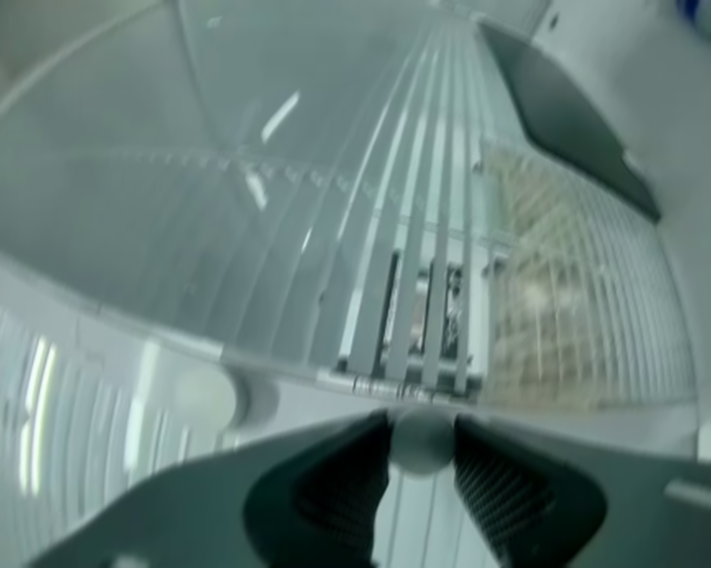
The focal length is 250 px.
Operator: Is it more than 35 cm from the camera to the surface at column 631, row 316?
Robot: no
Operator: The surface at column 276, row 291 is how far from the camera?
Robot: 15.7 cm
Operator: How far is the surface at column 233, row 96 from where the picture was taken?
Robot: 26.0 cm
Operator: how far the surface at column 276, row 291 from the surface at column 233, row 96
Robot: 27.1 cm
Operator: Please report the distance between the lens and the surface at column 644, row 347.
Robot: 13.3 cm
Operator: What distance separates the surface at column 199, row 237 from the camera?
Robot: 17.4 cm
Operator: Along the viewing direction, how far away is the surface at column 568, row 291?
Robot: 15.5 cm
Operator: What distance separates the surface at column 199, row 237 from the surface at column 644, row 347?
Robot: 40.0 cm
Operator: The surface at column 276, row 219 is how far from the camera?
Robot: 18.1 cm
